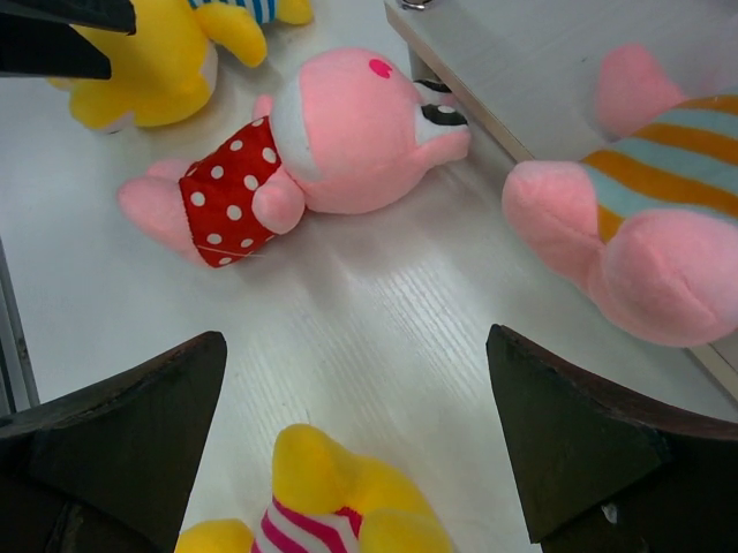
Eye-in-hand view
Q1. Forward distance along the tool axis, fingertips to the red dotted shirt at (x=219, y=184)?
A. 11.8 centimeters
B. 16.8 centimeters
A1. A

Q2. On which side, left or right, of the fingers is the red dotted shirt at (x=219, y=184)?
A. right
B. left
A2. B

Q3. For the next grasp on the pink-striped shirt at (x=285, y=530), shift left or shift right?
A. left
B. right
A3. A

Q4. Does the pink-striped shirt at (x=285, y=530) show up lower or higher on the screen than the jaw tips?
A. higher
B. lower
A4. B

